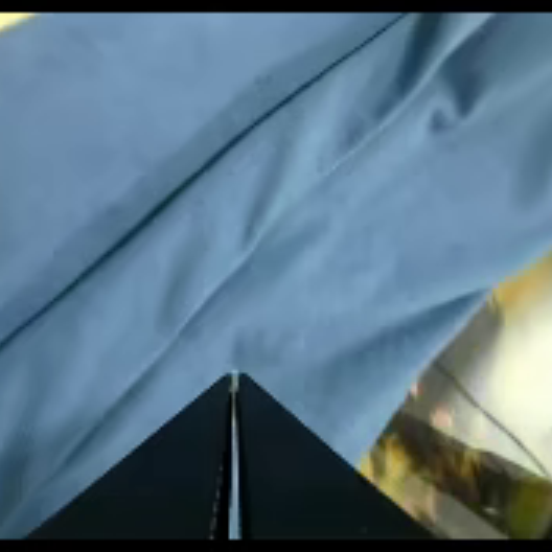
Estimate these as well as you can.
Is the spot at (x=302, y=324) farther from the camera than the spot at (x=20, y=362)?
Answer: Yes
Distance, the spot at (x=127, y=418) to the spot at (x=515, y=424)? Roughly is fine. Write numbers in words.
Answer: Twenty-nine centimetres
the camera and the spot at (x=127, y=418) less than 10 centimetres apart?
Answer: No
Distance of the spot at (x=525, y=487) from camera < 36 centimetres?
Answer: No
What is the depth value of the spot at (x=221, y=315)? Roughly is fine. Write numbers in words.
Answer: Twenty-eight centimetres
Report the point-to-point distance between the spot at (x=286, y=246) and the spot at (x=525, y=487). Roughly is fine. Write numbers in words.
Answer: Twenty-seven centimetres
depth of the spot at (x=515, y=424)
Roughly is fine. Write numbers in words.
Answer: Forty-six centimetres
